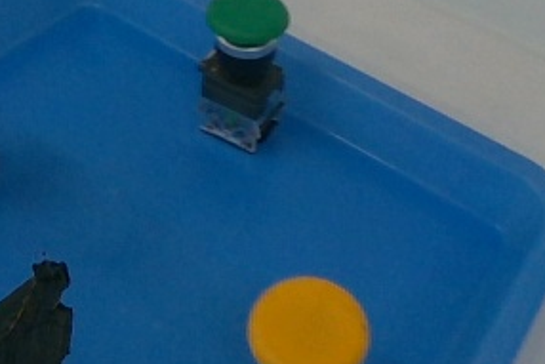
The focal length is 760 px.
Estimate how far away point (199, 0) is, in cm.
42.7
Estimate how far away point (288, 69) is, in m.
0.41
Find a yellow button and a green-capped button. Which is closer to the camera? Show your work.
Yellow button: at (307, 330), depth ≈ 23.9 cm
Green-capped button: at (248, 18), depth ≈ 34.8 cm
Compare the depths: 23.9 < 34.8
Closer: yellow button
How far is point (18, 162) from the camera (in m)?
0.37
